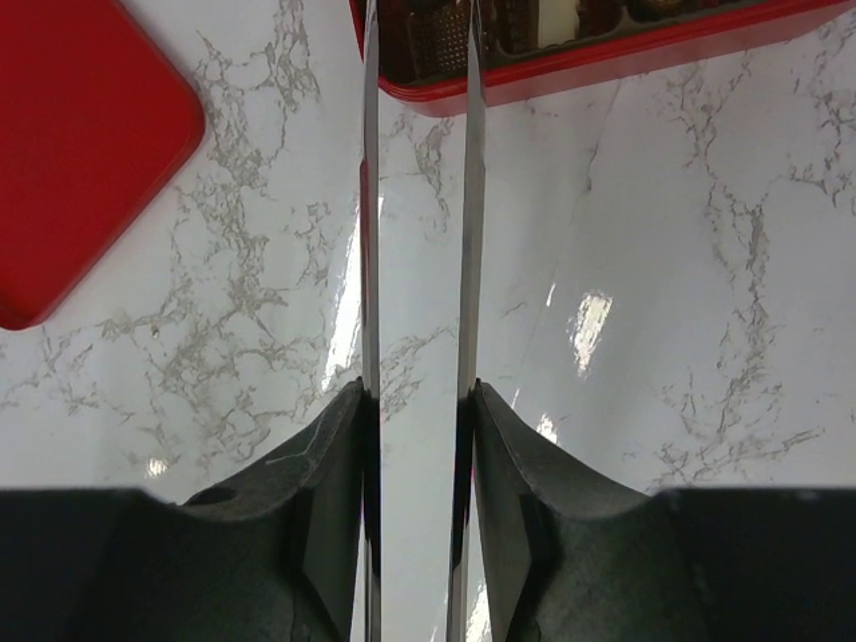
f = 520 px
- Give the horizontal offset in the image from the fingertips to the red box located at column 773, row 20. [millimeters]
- 114 millimeters to the right, more or less.
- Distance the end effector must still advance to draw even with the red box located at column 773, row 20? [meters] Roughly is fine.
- Roughly 0.10 meters.
